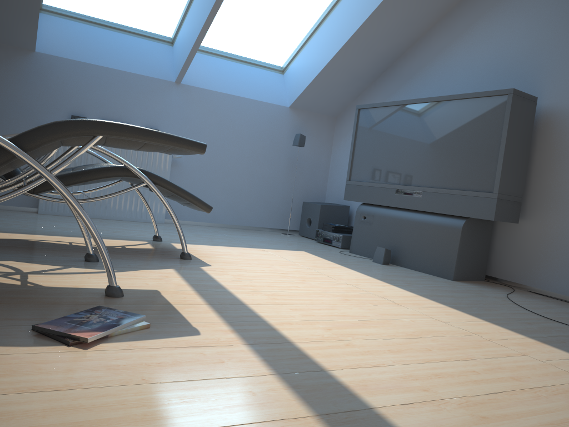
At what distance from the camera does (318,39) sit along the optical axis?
541 centimetres

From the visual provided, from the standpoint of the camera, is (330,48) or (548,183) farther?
(330,48)

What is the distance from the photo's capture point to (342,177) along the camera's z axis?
5.98 metres

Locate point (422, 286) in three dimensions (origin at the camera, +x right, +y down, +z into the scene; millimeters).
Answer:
(930, 489, 3320)

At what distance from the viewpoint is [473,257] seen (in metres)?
3.85

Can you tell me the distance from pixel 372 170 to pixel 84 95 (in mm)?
2898

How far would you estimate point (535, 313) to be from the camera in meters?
2.84

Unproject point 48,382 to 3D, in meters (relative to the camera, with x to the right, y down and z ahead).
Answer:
(-0.56, 0.40, 1.18)

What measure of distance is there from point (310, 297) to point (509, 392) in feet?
3.75

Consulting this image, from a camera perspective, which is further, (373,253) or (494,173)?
(373,253)

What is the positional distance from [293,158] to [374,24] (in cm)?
186

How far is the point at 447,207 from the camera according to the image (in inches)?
153

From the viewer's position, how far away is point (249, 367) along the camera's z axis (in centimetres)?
144

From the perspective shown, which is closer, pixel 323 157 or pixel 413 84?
pixel 413 84

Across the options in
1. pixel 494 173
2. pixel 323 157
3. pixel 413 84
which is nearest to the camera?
pixel 494 173

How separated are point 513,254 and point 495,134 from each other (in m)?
0.96

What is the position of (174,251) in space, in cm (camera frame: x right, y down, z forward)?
(-77, 26, 343)

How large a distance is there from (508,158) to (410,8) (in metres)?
1.89

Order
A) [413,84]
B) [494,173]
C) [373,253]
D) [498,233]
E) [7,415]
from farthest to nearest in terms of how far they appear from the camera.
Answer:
[413,84] > [373,253] > [498,233] > [494,173] > [7,415]

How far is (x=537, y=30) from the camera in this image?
3.83 meters

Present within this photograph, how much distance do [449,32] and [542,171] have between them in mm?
1728

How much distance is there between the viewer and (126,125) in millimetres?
2047

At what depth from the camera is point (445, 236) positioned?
12.6 ft
